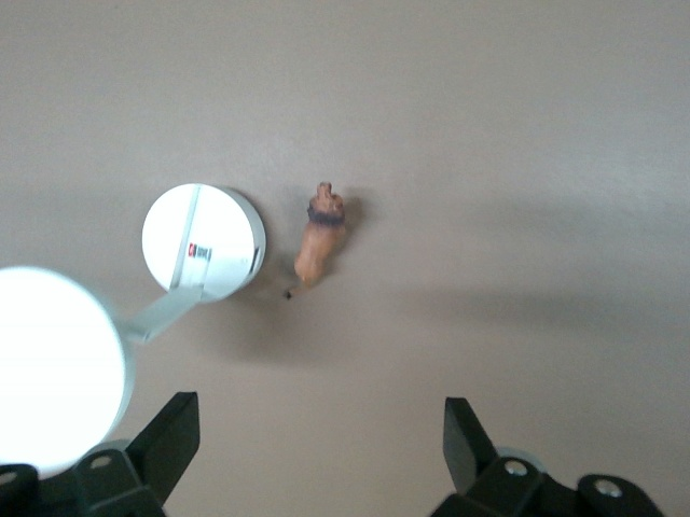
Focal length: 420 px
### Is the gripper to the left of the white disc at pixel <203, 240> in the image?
Nope

